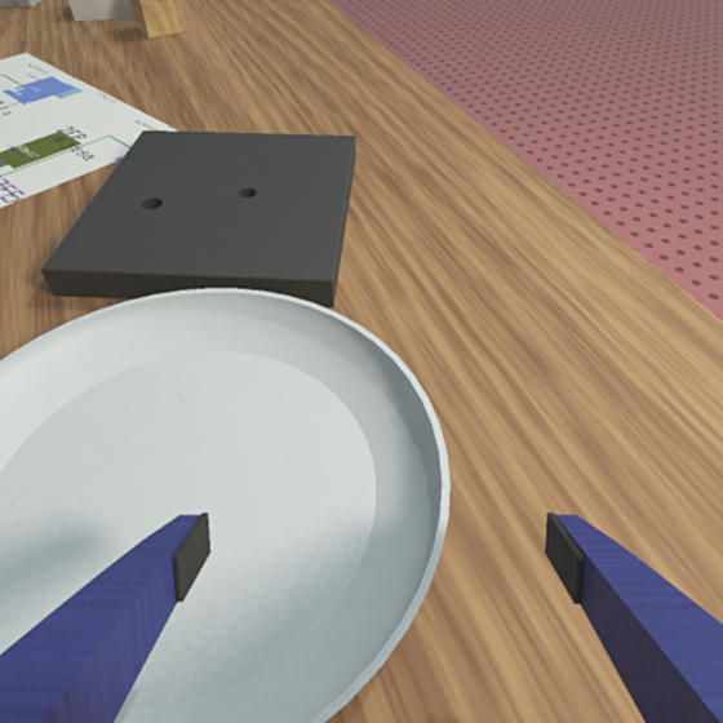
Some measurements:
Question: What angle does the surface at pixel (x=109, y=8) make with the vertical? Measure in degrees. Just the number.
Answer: 0

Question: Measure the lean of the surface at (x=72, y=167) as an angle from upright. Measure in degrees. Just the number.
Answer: 90

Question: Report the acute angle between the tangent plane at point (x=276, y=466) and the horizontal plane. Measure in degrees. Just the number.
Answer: 0

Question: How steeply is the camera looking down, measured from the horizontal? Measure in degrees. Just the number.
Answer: 47

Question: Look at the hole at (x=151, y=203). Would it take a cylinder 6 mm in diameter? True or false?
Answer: true

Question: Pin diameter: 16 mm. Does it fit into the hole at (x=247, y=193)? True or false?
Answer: false

